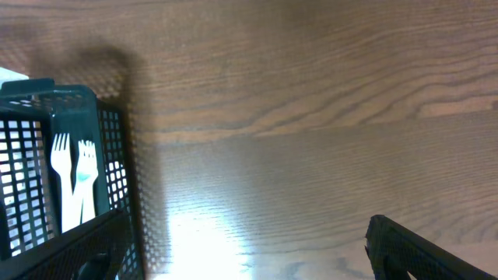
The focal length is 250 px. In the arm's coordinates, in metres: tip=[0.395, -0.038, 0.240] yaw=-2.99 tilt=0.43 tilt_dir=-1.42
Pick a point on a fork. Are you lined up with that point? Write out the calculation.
Fork: pixel (61, 152)
Where the gripper would land: (247, 164)
Error right in the image ≈ -0.251 m
Error up in the image ≈ 0.015 m
Image right, in the arm's axes = (cos(yaw), sin(yaw)) = (cos(-2.99), sin(-2.99)) = (-0.989, -0.151)
Image up, in the arm's axes = (-sin(yaw), cos(yaw)) = (0.151, -0.989)
Move = error right × image right + error up × image up = -0.251 × (-0.989, -0.151) + 0.015 × (0.151, -0.989) = (0.251, 0.023) m
Target = tip + move = (0.395, -0.038) + (0.251, 0.023) = (0.646, -0.015) m
Distance to move = √(0.251² + 0.023²) = 0.252 m
Lined up (within 0.02 m)? 0.252 ≥ 0.02, so no
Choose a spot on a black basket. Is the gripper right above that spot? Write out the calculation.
Black basket: pixel (47, 109)
Where the gripper would land: (247, 164)
Error right in the image ≈ -0.255 m
Error up in the image ≈ 0.072 m
Image right, in the arm's axes = (cos(yaw), sin(yaw)) = (cos(-2.99), sin(-2.99)) = (-0.989, -0.151)
Image up, in the arm's axes = (-sin(yaw), cos(yaw)) = (0.151, -0.989)
Move = error right × image right + error up × image up = -0.255 × (-0.989, -0.151) + 0.072 × (0.151, -0.989) = (0.263, -0.033) m
Target = tip + move = (0.395, -0.038) + (0.263, -0.033) = (0.658, -0.071) m
Distance to move = √(0.263² + (-0.033)²) = 0.265 m
Lined up (within 0.02 m)? 0.265 ≥ 0.02, so no
